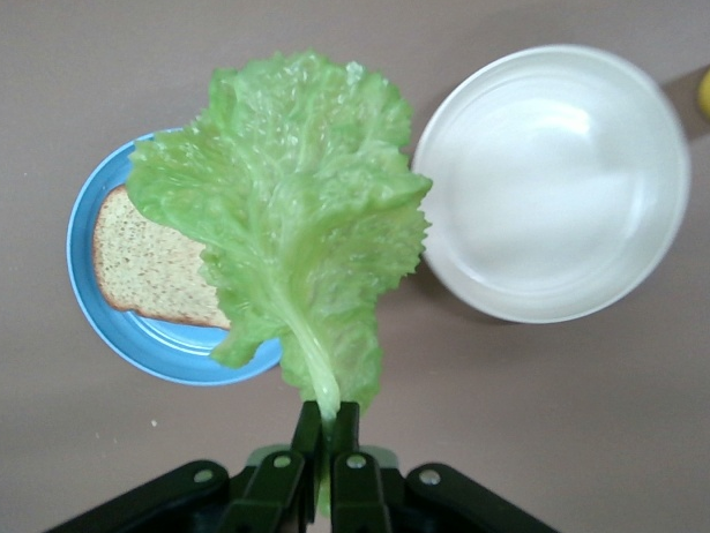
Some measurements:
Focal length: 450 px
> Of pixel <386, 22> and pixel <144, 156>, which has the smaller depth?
pixel <144, 156>
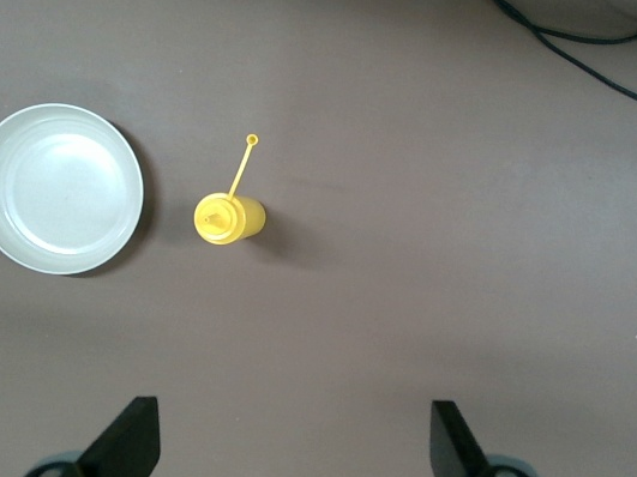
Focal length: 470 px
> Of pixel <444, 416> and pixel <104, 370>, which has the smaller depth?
pixel <444, 416>
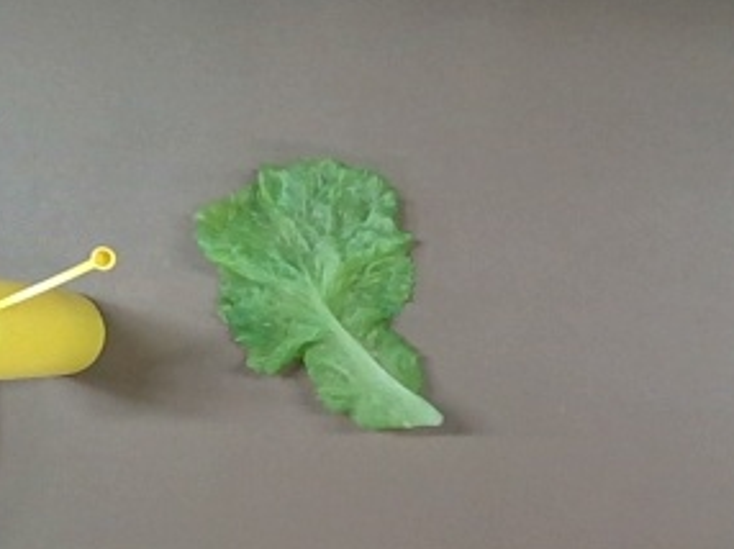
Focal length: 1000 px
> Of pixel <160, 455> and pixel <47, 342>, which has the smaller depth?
pixel <47, 342>
